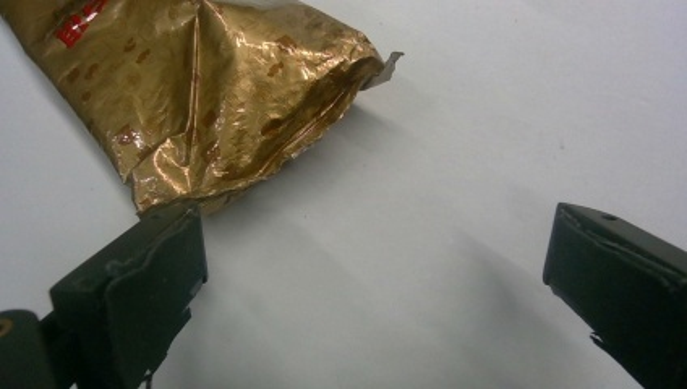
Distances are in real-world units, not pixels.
How much is the distance from the point at 235,256 to the point at 548,46? -> 0.152 m
How much is the distance from the point at 572,91 to the point at 584,179? -> 0.039 m
How much is the distance from the point at 261,273 to the point at 634,64? -> 0.169 m
Let me know the depth of the point at 634,64. -> 0.145 m
How far off is the point at 572,91 from whoever took this picture? -> 0.139 m
What's the depth to the point at 584,179? -> 0.124 m
Find the distance between the point at 235,256 and the camera. -> 0.115 m
